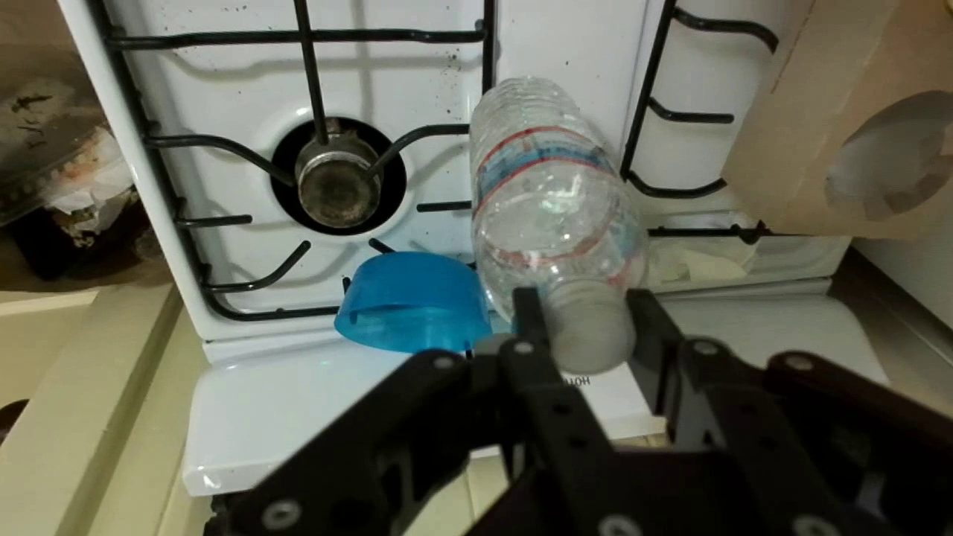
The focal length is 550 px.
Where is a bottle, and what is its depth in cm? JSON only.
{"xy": [561, 239], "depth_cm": 17.9}
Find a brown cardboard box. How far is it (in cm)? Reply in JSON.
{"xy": [838, 166], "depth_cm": 32.6}
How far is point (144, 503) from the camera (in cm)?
46.1
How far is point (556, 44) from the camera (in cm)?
36.3
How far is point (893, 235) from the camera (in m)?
0.34
